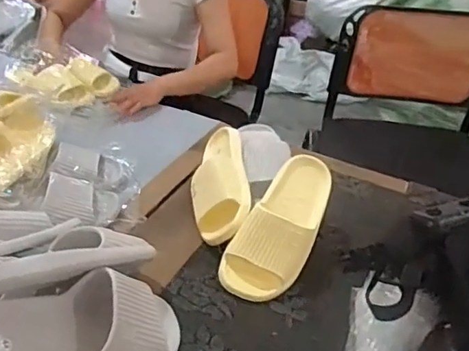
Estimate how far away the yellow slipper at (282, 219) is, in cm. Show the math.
Edge pixels: (327, 166), (238, 297)
Physical size across the view: about 23.7 cm
Size in pixels = sqrt((327 - 238)^2 + (297 - 166)^2) = 158 px
Focal length: about 530 px
Depth = focal length * physical size / size in pixels = 530 * 23.7 / 158 = 79.5 cm
